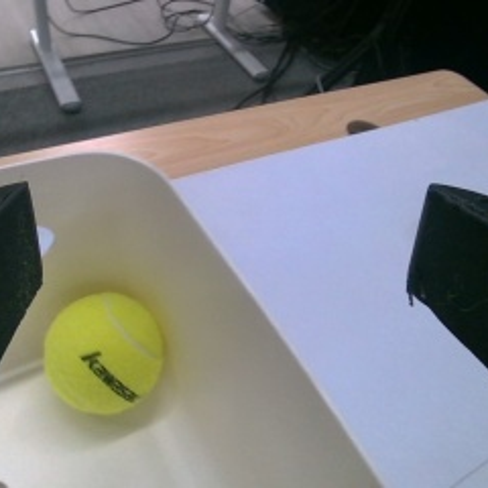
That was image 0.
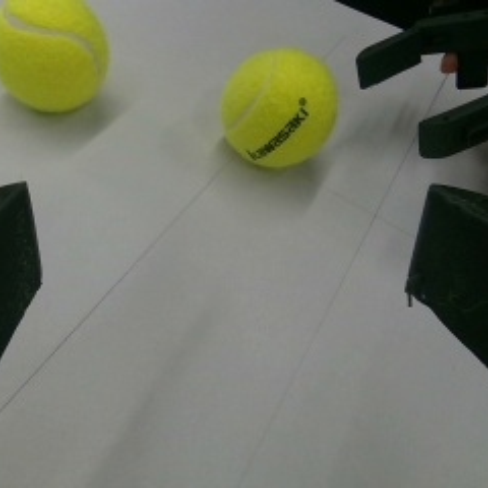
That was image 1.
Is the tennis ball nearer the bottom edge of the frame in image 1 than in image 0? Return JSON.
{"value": "no"}

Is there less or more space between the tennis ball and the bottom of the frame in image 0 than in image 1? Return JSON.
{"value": "less"}

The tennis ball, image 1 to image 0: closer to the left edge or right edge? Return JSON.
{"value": "left edge"}

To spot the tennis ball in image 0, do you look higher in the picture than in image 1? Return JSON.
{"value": "no"}

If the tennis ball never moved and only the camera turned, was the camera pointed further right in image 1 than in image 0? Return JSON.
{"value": "no"}

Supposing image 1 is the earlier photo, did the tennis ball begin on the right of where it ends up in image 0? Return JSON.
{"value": "yes"}

